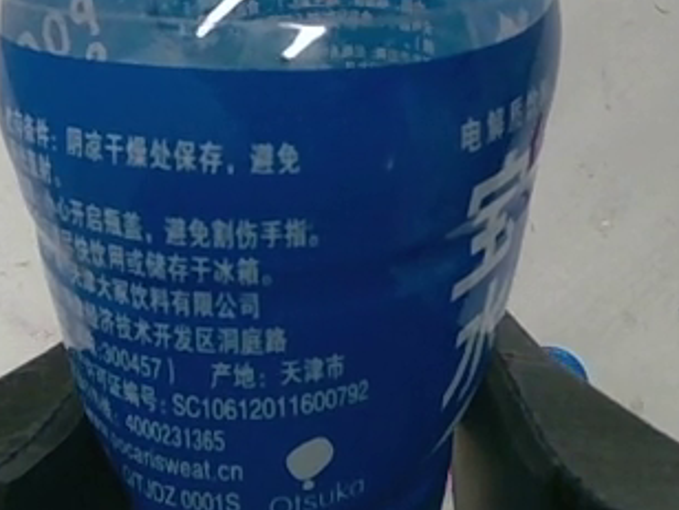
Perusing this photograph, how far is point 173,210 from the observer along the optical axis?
0.249ft

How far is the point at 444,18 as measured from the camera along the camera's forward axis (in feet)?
0.25

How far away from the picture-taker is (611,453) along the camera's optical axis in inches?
3.25

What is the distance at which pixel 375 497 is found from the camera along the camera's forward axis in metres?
0.10

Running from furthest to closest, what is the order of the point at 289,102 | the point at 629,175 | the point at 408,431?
the point at 629,175 > the point at 408,431 > the point at 289,102

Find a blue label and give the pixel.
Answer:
(281, 219)

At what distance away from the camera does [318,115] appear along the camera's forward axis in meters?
0.07

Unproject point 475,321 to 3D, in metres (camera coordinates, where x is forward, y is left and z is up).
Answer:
(0.095, -0.013, -0.006)

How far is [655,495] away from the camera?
0.07 m

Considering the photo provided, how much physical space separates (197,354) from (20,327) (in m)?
0.28

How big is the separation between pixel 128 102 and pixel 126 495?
0.153ft

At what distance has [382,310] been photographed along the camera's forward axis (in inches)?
3.31

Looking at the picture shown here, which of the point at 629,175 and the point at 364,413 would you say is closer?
the point at 364,413

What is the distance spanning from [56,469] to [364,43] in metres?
0.04

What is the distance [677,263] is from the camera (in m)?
0.37

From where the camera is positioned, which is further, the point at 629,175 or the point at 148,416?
the point at 629,175

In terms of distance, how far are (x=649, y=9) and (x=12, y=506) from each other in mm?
417

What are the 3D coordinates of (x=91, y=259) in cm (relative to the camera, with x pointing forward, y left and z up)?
(8.2, 2.1, 0.0)
